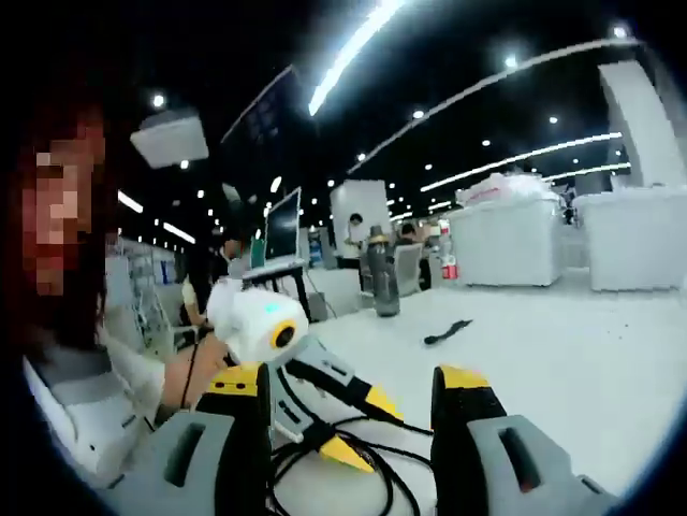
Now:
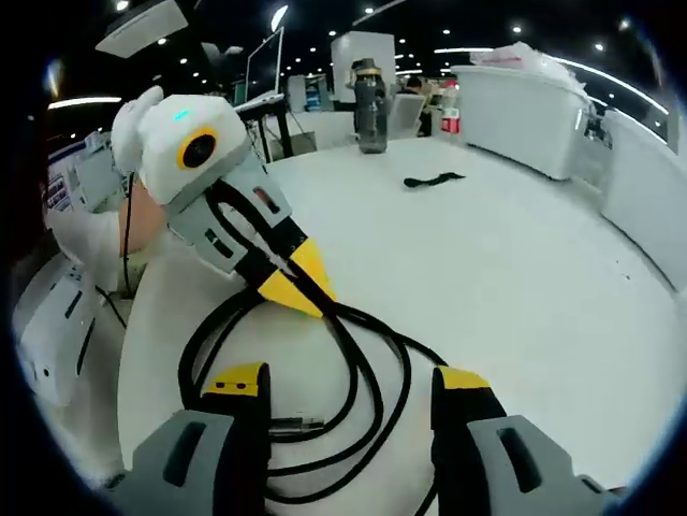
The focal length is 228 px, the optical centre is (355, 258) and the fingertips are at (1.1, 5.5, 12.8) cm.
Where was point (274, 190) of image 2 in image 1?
[336, 360]
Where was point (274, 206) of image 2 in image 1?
[341, 372]
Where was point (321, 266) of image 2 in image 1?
[390, 402]
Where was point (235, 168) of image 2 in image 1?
[305, 349]
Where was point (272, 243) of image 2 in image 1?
[345, 397]
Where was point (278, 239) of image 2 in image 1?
[351, 392]
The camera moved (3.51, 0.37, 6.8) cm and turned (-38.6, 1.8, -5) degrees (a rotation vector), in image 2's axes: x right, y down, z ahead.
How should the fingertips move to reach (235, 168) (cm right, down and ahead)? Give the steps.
Match in image 1: (305, 349)
Lens distortion: too large to triangulate
Depth ≈ 13.4 cm
Right of the camera ≈ -8.3 cm
Down from the camera ≈ -6.3 cm
Offset = (right, down, depth) − fingertips = (-8.3, -6.3, 13.4) − (1.1, 5.5, 12.8) = (-9.4, -11.8, 0.6) cm
Is that point where the fingertips would close? no
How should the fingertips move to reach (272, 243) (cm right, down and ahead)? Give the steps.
Match in image 1: (345, 397)
Lens distortion: significant, but it mostly cancels in the depth
With the camera's turn undone = (345, 397) rotated by (38.6, -1.8, 5) degrees = (335, 228)
Disparity in x = 335 − 272 = 63 px
Pixels from centre = 335 − 355 = -20 px
Depth = (focal length × move right − pixels from centre × move ahead) / disparity = (228 × 3.51 − (-20) × 6.8) / 63 = (800.28 − (-136)) / 63 = 936.28 / 63 = 14.9 cm
Right of the camera ≈ -5.7 cm
Down from the camera ≈ -1.0 cm
Offset = (right, down, depth) − fingertips = (-5.7, -1.0, 14.9) − (1.1, 5.5, 12.8) = (-6.8, -6.5, 2.1) cm
Is that point where the fingertips would close? no
